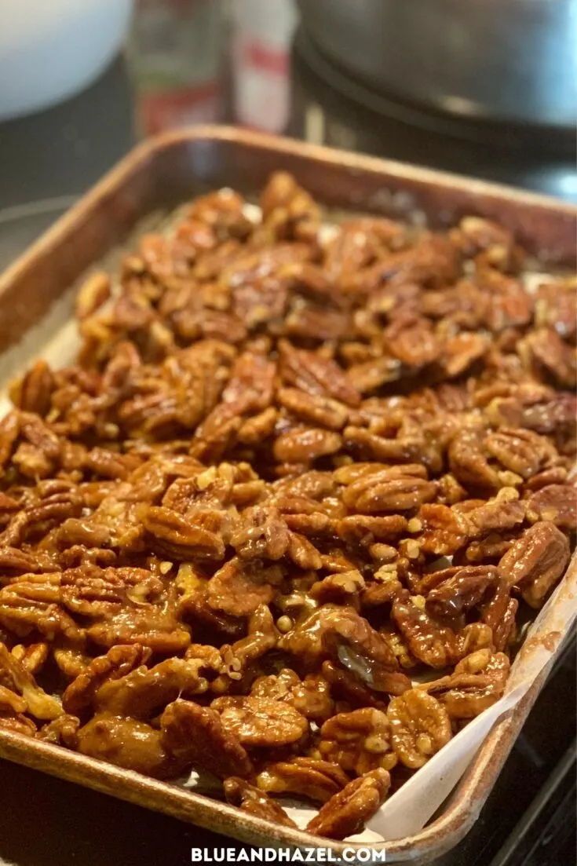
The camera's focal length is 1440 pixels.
The length of the candied pecan at (342, 644) is about 32mm.
To grasp the candied pecan at (342, 644), the gripper must open about 14mm.
The segment joining the candied pecan at (342, 644) and the pecan half at (352, 806) has a length of 51mm.
